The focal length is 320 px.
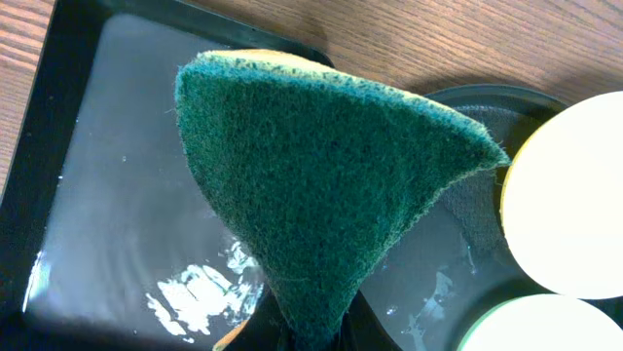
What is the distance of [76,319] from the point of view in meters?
0.246

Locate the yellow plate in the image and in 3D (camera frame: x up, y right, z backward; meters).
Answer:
[569,196], at (-0.019, 0.236, -0.287)

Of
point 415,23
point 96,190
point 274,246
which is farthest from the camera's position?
point 415,23

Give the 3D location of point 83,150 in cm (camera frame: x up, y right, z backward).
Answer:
(1.9, -17.6, -23.9)

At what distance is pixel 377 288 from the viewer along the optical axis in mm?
281

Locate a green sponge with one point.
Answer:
(321, 175)

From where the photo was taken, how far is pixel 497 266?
0.298 meters

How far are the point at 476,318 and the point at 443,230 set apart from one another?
9.4 cm

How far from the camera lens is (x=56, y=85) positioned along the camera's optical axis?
0.691 feet

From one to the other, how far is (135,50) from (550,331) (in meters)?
0.444

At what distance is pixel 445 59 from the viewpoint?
28.0 cm

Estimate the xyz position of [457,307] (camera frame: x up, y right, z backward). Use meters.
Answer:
(-0.123, 0.134, -0.294)

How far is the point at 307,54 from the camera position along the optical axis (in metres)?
0.245

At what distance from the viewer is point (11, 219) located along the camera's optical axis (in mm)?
207

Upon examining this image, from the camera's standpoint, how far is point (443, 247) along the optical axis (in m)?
0.288

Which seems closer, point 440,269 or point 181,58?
point 181,58

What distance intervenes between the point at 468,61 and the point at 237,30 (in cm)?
20.3

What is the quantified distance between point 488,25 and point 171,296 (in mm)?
361

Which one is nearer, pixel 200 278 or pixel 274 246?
pixel 274 246
